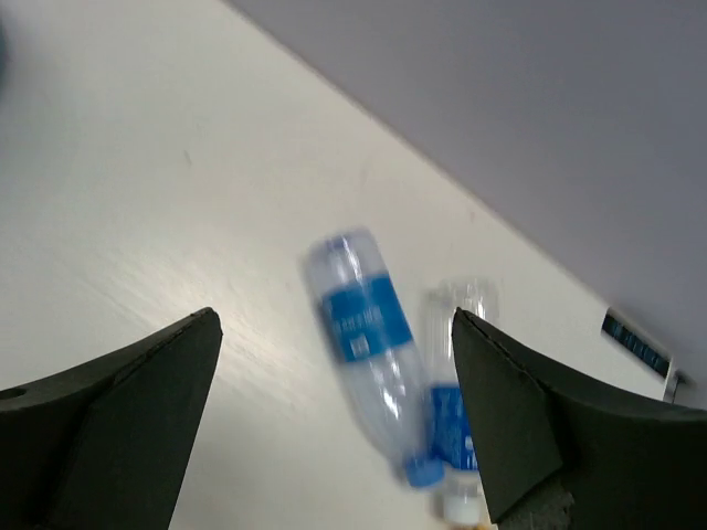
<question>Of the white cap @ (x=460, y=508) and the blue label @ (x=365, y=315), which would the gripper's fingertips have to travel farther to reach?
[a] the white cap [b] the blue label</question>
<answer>[a]</answer>
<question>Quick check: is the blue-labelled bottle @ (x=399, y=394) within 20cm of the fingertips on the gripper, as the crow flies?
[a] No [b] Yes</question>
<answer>[a]</answer>
